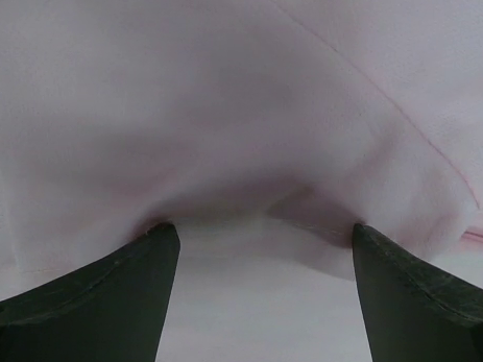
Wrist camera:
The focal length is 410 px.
<question>How far to go forward till I'm level with the cloth seen at (264, 92)? Answer in a sentence.</question>
<answer>Looking down the gripper's axis, the fingertips are behind the cloth seen at (264, 92) by 0.033 m.</answer>
